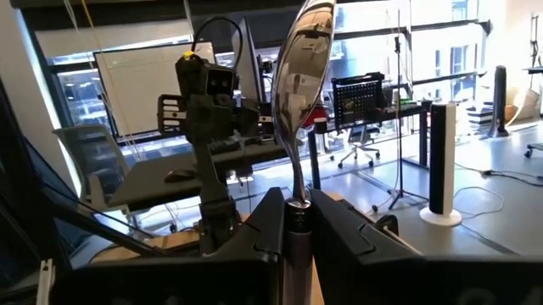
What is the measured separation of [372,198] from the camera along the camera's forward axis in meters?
2.70

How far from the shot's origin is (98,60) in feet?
9.04

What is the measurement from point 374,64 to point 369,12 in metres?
0.74

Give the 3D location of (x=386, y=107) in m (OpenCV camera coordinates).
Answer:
(1.009, -0.415, 2.523)

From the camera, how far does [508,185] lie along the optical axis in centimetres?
256.6

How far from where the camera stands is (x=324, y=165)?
377.8 cm

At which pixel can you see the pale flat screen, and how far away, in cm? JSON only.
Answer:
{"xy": [139, 85], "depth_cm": 285.1}

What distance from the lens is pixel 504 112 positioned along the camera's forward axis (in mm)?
3744

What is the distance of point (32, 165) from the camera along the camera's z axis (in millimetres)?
547

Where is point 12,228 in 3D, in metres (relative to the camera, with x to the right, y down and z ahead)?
(-2.121, 0.611, 2.181)

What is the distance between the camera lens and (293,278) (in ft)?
0.31

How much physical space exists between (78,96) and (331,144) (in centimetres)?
315.1

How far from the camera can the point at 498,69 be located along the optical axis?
3.65 meters

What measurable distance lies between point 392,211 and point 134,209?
2113mm

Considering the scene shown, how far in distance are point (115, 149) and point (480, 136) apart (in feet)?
14.62

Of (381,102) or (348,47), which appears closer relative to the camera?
(381,102)

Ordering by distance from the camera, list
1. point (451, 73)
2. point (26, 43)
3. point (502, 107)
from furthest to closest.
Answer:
point (451, 73) > point (502, 107) > point (26, 43)

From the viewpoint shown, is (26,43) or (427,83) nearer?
(26,43)
